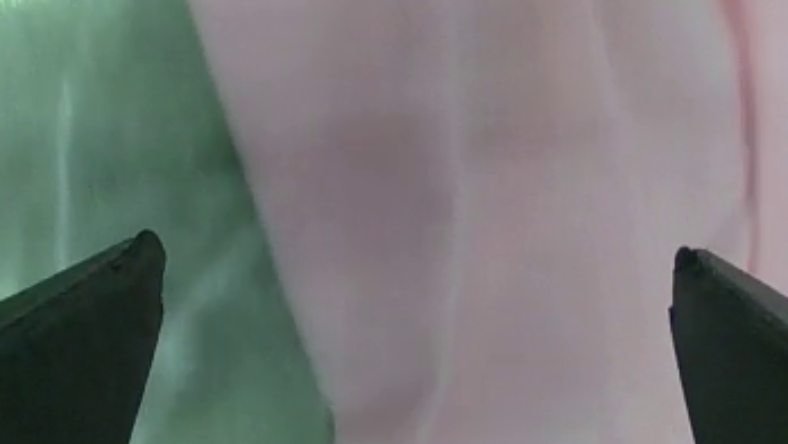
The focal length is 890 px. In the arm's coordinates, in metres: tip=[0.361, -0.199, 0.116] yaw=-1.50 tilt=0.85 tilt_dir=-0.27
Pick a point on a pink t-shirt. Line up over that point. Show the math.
Pink t-shirt: at (499, 62)
Spot straight below the gripper: (299, 188)
Offset right in the picture ≈ 0.058 m
Offset up in the picture ≈ 0.035 m
Picture right, in the arm's axes = (cos(yaw), sin(yaw)) = (cos(-1.50), sin(-1.50)) = (0.071, -0.997)
Picture up, in the arm's axes = (-sin(yaw), cos(yaw)) = (0.997, 0.071)
Move = offset right × picture right + offset up × picture up = 0.058 × (0.071, -0.997) + 0.035 × (0.997, 0.071) = (0.039, -0.055) m
Goal = tip + move = (0.361, -0.199) + (0.039, -0.055) = (0.400, -0.254) m
Distance to move = √(0.039² + (-0.055)²) = 0.067 m
Lined up before moving (within 0.02 m)? 0.067 ≥ 0.02, so no
